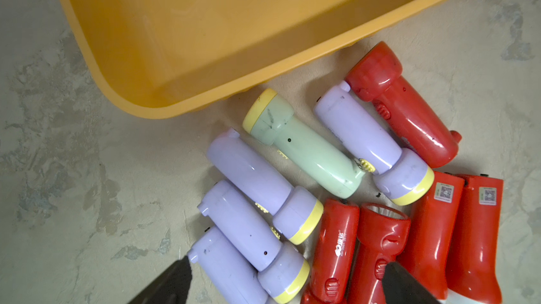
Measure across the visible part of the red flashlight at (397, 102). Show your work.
Actual size ≈ 11.9 cm
Edges: (362, 58), (447, 163)
Apparent size = √((447 − 362)² + (163 − 58)²) = 135 px
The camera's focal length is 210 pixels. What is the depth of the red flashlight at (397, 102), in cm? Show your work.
Distance = focal length × actual size / apparent size = 210 × 11.9 / 135 = 18.5 cm
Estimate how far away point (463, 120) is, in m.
0.223
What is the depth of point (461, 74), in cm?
22.1
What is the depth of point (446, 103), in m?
0.223
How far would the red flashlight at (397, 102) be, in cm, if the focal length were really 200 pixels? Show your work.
Distance = focal length × actual size / apparent size = 200 × 11.9 / 135 = 17.6 cm
